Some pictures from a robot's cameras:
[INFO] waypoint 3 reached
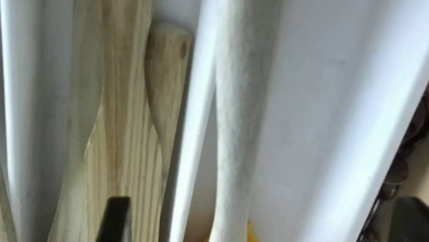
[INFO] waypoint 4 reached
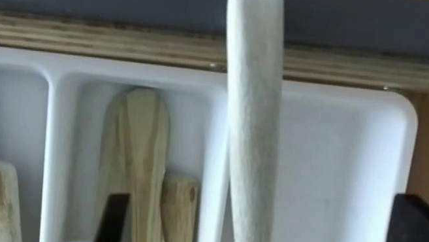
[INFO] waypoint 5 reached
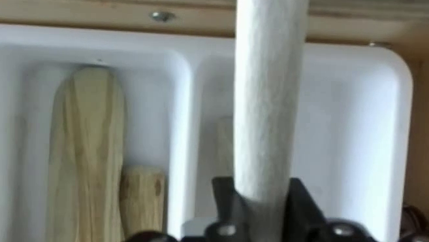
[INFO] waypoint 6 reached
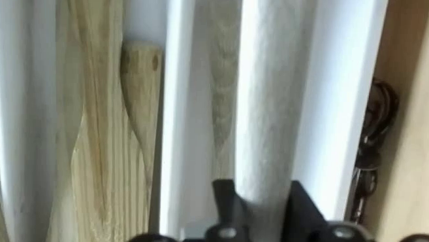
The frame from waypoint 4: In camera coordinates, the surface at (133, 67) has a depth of 241 millimeters.
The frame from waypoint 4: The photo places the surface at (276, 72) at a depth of 168 millimeters.
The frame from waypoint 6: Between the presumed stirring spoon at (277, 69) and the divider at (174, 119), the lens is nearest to the presumed stirring spoon.
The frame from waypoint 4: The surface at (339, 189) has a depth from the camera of 303 millimeters.
